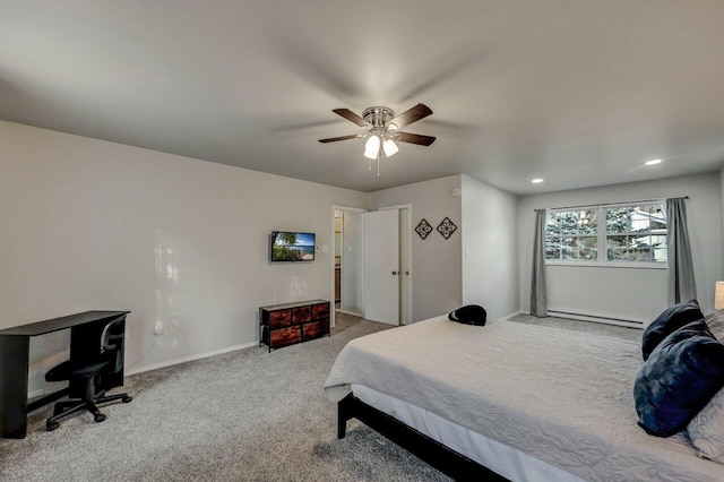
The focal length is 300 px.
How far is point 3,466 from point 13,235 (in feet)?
6.19

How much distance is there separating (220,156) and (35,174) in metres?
1.61

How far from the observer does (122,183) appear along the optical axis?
3.21m

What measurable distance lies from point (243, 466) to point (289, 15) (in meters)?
2.52

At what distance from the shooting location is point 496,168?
4.11 metres

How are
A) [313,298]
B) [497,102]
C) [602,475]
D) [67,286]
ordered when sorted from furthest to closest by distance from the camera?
[313,298]
[67,286]
[497,102]
[602,475]

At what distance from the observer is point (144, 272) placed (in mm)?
3326

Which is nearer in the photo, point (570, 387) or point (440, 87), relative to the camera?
point (570, 387)

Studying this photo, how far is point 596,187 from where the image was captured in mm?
5207

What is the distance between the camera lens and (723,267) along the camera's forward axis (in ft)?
13.5

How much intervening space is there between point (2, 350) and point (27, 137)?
1.91m

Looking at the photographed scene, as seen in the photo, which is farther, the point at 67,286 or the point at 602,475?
the point at 67,286

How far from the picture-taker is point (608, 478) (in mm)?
1081

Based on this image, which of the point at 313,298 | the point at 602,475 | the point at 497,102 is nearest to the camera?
the point at 602,475

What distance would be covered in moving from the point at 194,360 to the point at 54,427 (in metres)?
1.40

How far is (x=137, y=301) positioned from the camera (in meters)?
3.27

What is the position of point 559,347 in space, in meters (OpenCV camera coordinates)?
(1.40, 0.76, 2.12)

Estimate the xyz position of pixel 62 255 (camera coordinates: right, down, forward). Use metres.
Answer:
(-2.88, 0.14, 2.87)

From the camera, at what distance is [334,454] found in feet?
6.32

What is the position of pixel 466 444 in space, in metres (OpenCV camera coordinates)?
(0.52, 1.02, 1.50)

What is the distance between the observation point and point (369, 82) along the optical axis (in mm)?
1994

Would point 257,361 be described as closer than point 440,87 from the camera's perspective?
No

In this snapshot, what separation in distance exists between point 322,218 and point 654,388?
4.38 m
